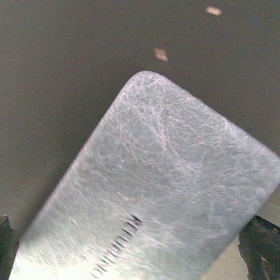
Is the case at (160, 194) right of the gripper or left of it?

right

image from the wrist: is it up or down to get on the case at (160, 194)

up

